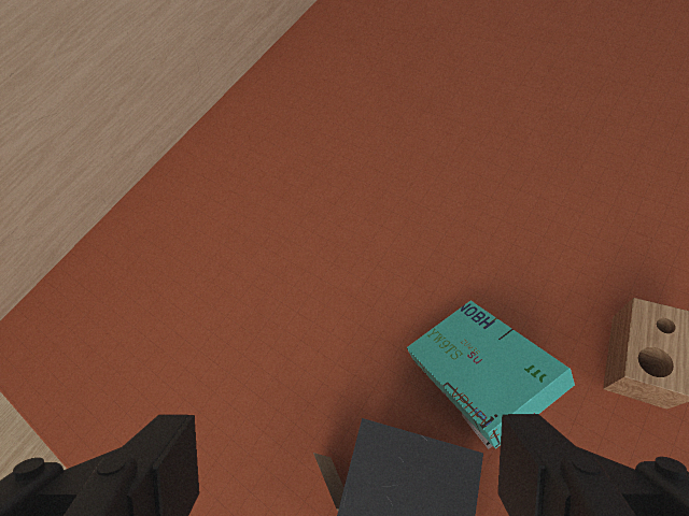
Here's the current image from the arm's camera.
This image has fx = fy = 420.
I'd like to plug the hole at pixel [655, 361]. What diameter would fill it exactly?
23 mm
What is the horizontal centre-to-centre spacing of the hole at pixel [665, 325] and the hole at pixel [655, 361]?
32 mm
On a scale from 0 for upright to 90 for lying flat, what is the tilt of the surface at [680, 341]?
90°
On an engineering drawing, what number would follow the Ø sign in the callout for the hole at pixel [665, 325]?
13 mm
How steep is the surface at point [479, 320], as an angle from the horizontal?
30°
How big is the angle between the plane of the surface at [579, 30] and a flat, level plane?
0°
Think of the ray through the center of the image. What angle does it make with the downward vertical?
31°
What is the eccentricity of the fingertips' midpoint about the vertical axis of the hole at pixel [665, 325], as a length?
235 mm
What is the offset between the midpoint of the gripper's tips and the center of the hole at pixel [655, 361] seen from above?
208 mm
